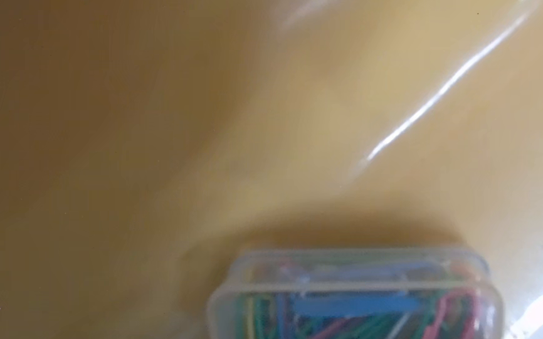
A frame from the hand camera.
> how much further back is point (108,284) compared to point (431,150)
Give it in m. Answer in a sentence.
Point (108,284) sits deeper in the scene than point (431,150), by 0.025 m.
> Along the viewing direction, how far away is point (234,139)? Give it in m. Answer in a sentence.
From the look of it, point (234,139) is 0.092 m from the camera.
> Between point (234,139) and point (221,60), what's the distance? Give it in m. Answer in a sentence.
A straight line from point (234,139) to point (221,60) would be 0.014 m long.
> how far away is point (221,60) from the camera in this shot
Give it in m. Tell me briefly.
Along the camera's viewing axis, point (221,60) is 0.091 m out.
